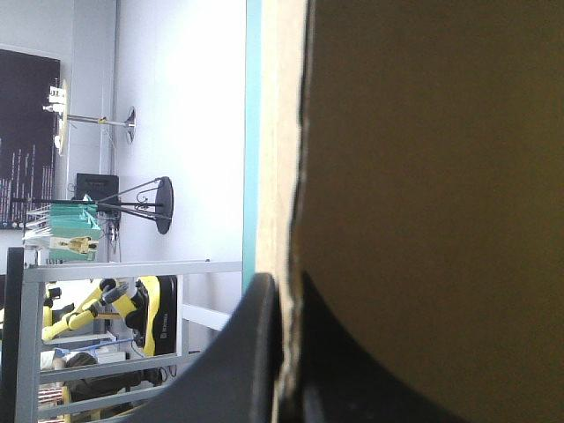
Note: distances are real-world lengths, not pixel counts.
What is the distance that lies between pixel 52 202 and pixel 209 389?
3273 millimetres

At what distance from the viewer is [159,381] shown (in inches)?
112.59

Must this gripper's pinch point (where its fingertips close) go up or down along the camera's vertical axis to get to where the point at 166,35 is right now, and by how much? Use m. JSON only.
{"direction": "up", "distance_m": 1.203}

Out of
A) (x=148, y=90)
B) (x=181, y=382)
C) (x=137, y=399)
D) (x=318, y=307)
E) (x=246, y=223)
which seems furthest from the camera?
(x=148, y=90)

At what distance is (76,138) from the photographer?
4.20 metres

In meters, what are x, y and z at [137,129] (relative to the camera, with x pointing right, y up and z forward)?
(-1.249, 0.537, 3.878)

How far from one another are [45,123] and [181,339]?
267.5 cm

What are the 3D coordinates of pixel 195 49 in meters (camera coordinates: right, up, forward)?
(-0.539, 0.902, 2.821)

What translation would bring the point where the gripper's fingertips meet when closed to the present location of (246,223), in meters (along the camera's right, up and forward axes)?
(-0.046, -0.014, 0.470)

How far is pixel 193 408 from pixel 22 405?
1.58 meters

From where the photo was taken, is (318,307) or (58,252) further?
(58,252)

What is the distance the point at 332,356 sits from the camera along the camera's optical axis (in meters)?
0.08

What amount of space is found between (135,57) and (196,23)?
4.873 feet

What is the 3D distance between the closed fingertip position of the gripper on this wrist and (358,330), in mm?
25

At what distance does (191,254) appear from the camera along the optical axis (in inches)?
106.45

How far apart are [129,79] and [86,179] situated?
104.1 cm

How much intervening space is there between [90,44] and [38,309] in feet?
11.90

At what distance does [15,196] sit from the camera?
393.2 centimetres

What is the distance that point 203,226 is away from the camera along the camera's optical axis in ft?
8.45

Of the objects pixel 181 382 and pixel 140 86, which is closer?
pixel 181 382

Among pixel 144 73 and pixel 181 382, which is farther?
pixel 144 73

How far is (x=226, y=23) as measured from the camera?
2452 millimetres

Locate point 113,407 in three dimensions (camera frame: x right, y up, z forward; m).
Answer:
(-0.926, -1.222, 2.465)

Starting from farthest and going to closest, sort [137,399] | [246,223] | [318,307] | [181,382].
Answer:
[137,399] → [246,223] → [318,307] → [181,382]

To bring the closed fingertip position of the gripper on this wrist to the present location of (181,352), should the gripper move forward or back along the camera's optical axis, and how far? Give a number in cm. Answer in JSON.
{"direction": "forward", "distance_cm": 241.3}

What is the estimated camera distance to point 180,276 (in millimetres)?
2570

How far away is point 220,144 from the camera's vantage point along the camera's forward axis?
7.935ft
